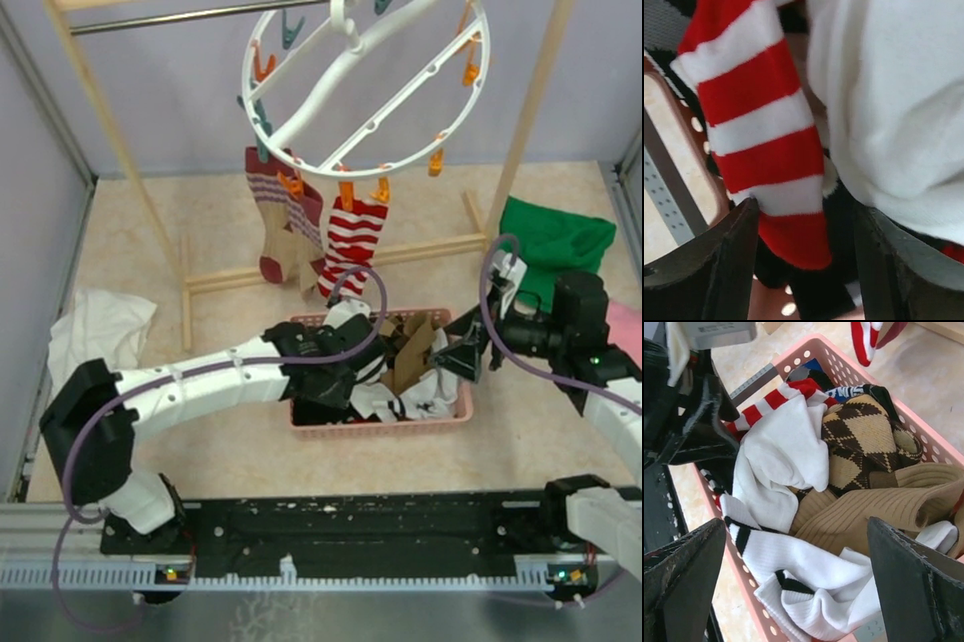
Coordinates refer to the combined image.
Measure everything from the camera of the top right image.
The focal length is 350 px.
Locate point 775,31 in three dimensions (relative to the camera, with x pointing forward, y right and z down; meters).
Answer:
(0.114, -0.009, -0.042)

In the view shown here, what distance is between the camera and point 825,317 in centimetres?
16.6

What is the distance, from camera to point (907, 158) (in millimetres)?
114

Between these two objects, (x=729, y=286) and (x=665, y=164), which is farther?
(x=665, y=164)

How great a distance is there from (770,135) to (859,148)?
0.034 meters

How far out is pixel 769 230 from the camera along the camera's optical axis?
0.463 ft

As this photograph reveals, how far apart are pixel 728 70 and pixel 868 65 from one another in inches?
2.08

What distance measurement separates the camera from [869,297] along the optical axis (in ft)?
0.358

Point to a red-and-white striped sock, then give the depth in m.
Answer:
[757,113], 0.127 m

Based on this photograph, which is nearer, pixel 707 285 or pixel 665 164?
pixel 707 285

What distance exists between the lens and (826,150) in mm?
132

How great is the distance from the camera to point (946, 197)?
129 mm

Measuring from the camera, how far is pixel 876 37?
0.094 meters

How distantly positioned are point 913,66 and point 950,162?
0.128 ft

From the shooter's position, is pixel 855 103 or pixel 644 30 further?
pixel 644 30

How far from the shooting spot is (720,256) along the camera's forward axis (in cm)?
8.5

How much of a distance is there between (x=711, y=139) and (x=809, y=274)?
0.288 ft

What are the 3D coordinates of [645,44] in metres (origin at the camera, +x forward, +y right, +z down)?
(0.147, -0.067, -0.049)
